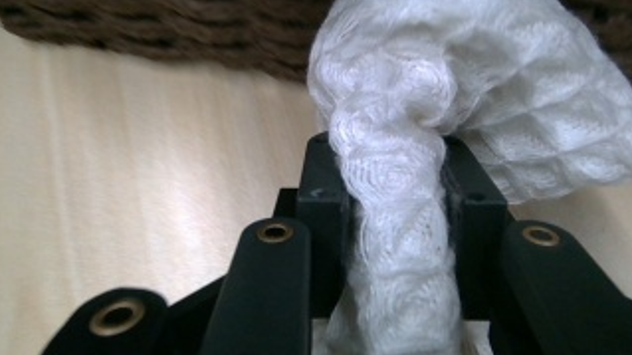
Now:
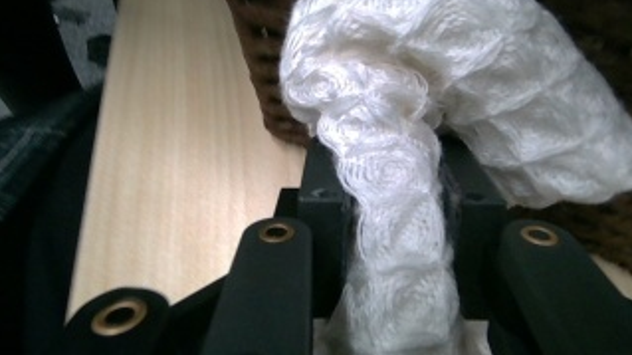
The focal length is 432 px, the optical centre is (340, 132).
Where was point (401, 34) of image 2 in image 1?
moved
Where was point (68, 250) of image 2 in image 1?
out of view
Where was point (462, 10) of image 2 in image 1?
moved
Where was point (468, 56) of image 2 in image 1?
moved
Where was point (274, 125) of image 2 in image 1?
[8, 23]
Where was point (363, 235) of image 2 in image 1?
moved
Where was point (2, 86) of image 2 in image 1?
out of view
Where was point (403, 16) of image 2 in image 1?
moved
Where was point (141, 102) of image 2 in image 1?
out of view
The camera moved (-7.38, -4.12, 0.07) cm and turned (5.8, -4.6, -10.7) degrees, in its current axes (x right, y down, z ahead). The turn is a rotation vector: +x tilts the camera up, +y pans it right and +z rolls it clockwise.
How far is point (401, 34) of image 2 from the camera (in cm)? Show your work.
Match in image 1: it moved, so can't triangulate
Depth by eye ≈ 7.2 cm
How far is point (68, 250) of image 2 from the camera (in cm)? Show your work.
Match in image 1: out of view, so can't triangulate
Depth by eye ≈ 20.6 cm
